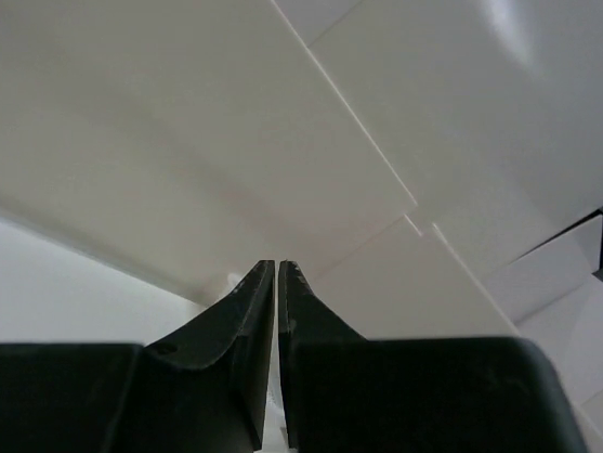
Prompt: Which has the larger depth value, point 316,137 or point 283,8?
Response: Point 316,137

Prompt: Kindly provide the distance between point 393,118 and point 283,8.
Response: 32.8 centimetres

Prompt: Point 384,192 — depth?
Response: 96.6 centimetres

Prompt: How far does point 97,292 lie from the point of view of this shot?
Response: 72.5 centimetres

Prompt: I want to know how far point 546,92 is from point 384,192.
Response: 44.7 centimetres

